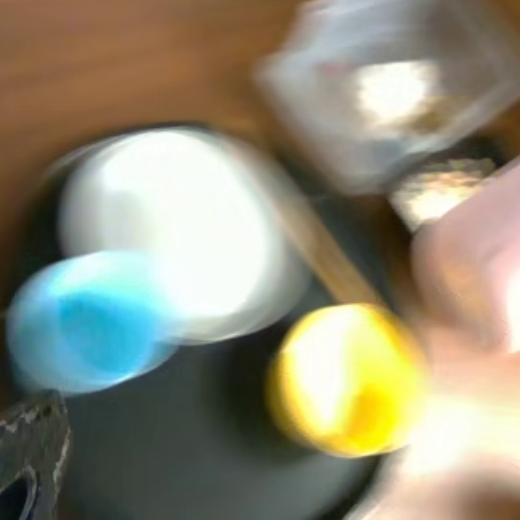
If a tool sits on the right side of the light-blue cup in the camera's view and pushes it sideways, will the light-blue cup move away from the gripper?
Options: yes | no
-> yes
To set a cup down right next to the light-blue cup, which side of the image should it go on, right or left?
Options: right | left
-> left
